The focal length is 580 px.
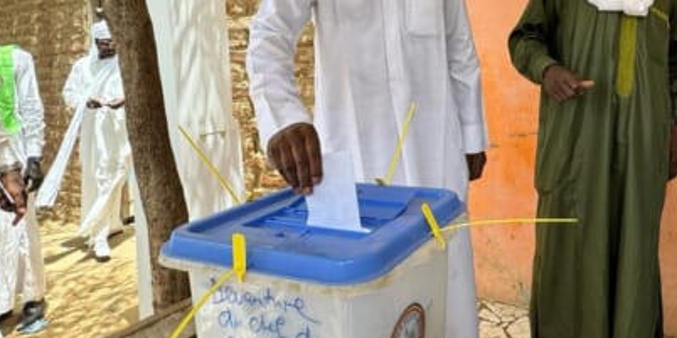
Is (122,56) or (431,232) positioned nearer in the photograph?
(431,232)

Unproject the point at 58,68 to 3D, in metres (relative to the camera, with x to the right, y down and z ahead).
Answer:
(-3.08, -1.18, 7.17)

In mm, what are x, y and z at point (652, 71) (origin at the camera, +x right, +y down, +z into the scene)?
(1047, -321, 1759)

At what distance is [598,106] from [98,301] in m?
3.82

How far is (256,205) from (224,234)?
0.16 metres

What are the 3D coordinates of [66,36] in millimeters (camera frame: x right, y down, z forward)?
(-2939, -1512, 6996)

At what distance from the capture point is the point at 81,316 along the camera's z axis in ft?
14.0

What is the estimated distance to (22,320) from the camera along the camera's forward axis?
4.17m

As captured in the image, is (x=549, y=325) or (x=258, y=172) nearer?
(x=549, y=325)

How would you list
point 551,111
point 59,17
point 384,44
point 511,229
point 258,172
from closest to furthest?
1. point 384,44
2. point 551,111
3. point 511,229
4. point 258,172
5. point 59,17

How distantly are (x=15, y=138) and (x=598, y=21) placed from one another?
12.5ft

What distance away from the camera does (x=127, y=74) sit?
6.27ft

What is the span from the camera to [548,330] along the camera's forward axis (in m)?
2.02

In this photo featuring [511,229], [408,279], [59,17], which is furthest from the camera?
[59,17]

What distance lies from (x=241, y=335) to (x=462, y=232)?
0.86 meters

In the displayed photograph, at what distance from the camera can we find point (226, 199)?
388 cm

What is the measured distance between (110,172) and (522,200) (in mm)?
3845

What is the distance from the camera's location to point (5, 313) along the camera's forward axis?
4.23 meters

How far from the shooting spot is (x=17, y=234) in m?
4.22

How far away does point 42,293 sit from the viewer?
14.3 ft

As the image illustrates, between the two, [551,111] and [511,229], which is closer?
[551,111]

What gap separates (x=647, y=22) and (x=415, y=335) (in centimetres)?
141

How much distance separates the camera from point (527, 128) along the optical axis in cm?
292
